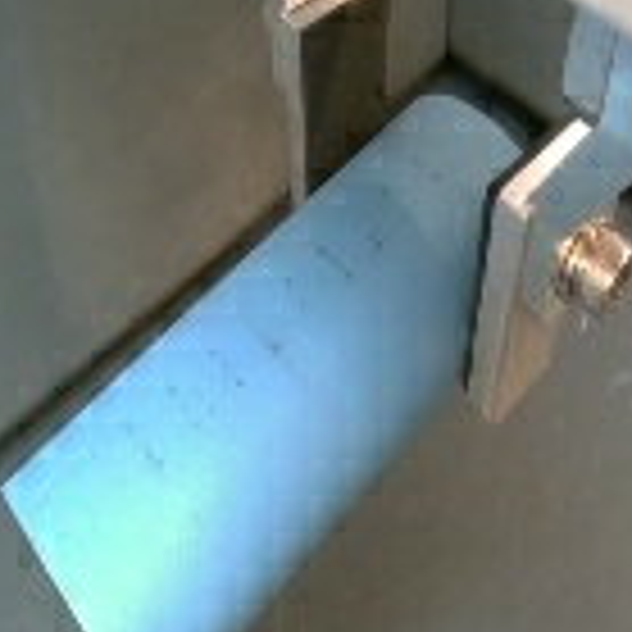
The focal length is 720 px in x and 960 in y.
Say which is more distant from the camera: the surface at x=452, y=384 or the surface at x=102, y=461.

the surface at x=452, y=384

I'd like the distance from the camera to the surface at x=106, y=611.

10.9 centimetres

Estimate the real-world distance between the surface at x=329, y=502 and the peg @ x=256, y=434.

1.8 centimetres

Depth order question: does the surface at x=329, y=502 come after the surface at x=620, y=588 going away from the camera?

no

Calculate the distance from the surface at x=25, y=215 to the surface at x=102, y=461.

13.8 centimetres

